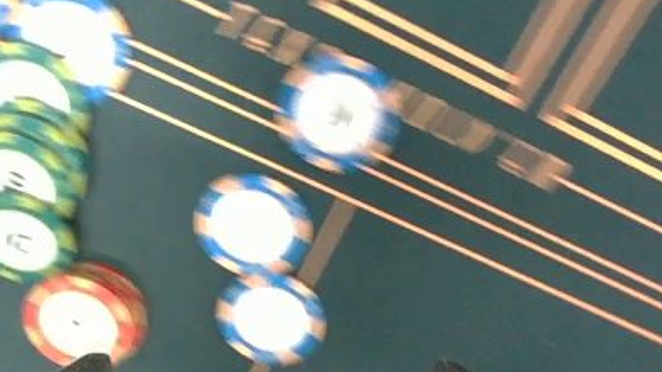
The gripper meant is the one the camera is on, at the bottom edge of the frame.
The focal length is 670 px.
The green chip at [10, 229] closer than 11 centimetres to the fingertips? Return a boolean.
False
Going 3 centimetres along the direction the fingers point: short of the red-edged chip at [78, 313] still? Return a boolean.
True
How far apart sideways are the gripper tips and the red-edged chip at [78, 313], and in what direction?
Something like 7.4 centimetres to the left.
